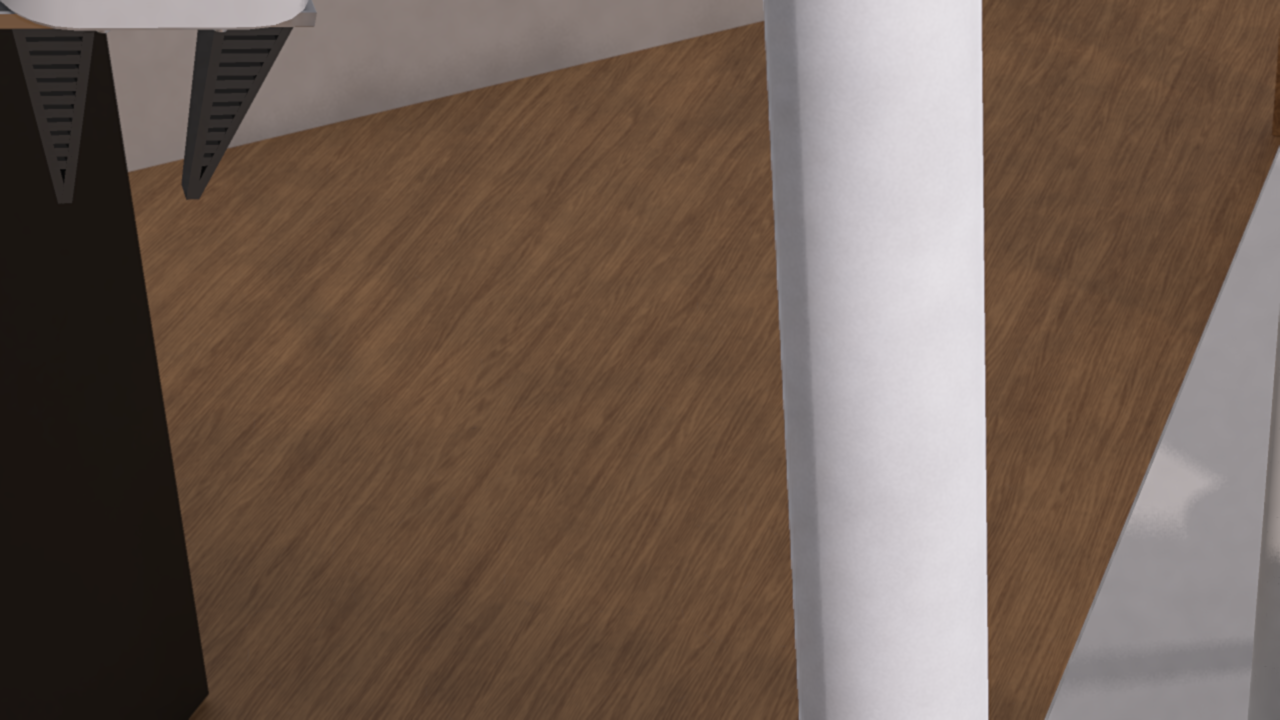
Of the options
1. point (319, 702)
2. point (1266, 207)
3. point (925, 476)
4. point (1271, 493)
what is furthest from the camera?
point (319, 702)

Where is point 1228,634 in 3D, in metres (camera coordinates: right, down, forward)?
(0.263, 0.123, 1.291)

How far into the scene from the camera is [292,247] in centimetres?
352.7

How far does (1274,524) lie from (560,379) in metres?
2.134

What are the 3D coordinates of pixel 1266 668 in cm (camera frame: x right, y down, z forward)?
(25.2, 12.4, 116.0)

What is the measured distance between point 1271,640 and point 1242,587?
0.560ft

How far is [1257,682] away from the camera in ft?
3.829

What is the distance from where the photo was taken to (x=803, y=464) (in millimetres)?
684

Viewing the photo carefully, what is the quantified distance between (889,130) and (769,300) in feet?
8.974

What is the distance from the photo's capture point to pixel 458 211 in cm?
358.7

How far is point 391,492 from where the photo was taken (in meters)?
3.051

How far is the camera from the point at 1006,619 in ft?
9.213

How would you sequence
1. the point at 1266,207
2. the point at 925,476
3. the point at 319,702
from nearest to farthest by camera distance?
1. the point at 925,476
2. the point at 1266,207
3. the point at 319,702

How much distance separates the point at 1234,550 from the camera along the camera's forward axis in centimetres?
134.6

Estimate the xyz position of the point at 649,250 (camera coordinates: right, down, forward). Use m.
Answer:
(0.011, -0.132, 3.478)

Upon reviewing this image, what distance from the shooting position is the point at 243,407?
126.46 inches

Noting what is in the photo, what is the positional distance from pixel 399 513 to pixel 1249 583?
1.775 m

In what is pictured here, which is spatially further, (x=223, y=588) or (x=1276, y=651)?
(x=223, y=588)

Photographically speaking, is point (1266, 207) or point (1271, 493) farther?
point (1266, 207)

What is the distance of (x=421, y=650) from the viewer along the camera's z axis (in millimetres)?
2810

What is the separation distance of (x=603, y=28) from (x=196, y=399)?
963mm

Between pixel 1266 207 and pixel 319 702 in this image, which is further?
pixel 319 702
